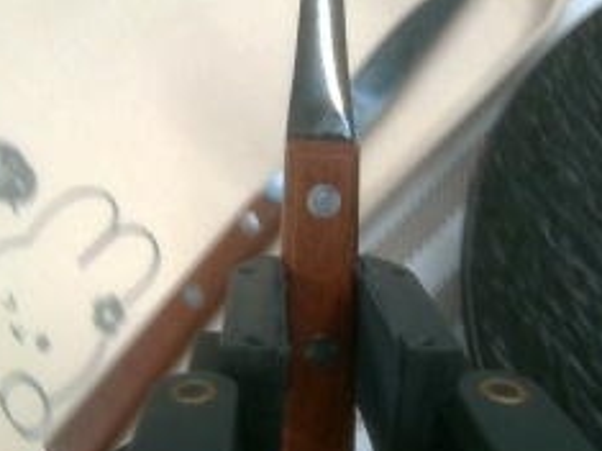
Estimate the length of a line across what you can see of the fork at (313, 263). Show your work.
Real size ≈ 1.2 cm
Edges: (283, 263), (355, 265)
Apparent size = √((355 − 283)² + (265 − 263)²) = 72 px
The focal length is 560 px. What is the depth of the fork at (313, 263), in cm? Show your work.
Distance = focal length × real size ÷ apparent size = 560 × 1.2 ÷ 72 = 9.3 cm
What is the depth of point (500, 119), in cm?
14.9
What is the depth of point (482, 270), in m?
0.138
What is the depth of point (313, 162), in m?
0.092
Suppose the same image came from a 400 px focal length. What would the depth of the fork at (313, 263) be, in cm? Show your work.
Distance = focal length × real size ÷ apparent size = 400 × 1.2 ÷ 72 = 6.7 cm
